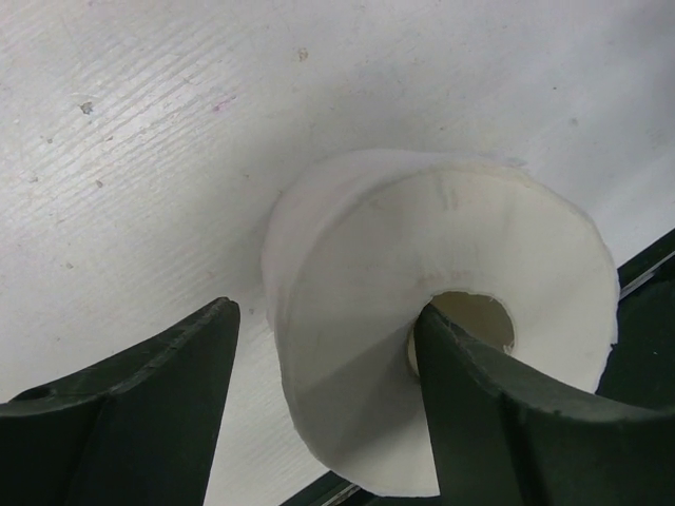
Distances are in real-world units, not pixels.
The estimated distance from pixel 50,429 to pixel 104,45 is 178 millimetres.
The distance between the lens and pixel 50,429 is 53 millimetres.
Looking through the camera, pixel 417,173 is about 120 millimetres away.
